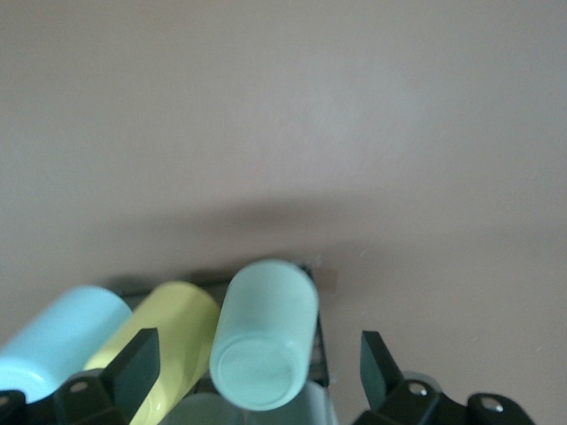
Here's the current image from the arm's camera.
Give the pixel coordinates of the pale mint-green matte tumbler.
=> [264, 333]
